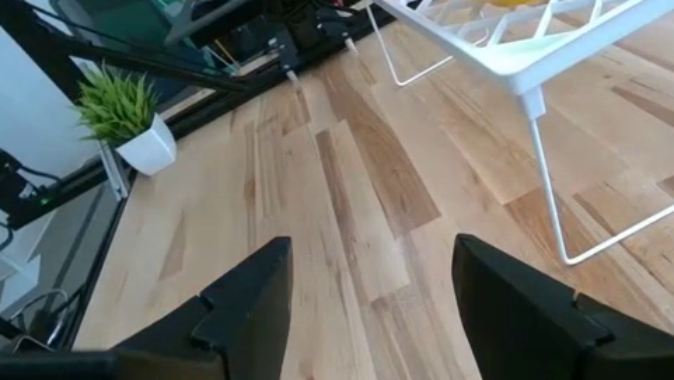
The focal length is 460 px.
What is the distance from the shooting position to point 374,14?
2.456ft

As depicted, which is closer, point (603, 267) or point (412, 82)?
point (603, 267)

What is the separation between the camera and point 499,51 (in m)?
0.223

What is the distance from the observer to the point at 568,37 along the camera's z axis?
198 mm

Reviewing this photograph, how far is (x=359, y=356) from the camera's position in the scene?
316mm

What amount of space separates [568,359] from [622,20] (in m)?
0.190

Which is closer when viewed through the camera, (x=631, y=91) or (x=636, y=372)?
(x=636, y=372)

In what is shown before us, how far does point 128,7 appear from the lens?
252.5cm

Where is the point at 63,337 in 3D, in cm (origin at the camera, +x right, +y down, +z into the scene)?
(-30.0, 16.2, 50.0)

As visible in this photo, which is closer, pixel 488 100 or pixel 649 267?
pixel 649 267

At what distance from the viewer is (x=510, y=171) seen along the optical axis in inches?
14.73

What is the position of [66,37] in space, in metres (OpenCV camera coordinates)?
(-0.396, -0.224, 0.653)

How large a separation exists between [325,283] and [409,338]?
9.6 cm

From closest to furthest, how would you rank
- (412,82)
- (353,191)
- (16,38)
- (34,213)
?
(353,191), (412,82), (16,38), (34,213)

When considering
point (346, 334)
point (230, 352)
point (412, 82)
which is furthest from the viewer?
point (412, 82)

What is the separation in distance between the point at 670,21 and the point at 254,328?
0.506m

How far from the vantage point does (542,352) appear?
0.069 meters

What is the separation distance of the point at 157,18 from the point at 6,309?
180.3cm

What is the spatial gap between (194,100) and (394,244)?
62.2 centimetres

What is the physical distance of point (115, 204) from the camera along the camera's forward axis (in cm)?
71.7

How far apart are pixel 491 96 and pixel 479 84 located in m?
0.030

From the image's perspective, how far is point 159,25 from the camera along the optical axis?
8.635ft

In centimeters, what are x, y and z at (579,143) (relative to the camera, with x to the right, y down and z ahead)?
(19.4, -3.7, 36.2)
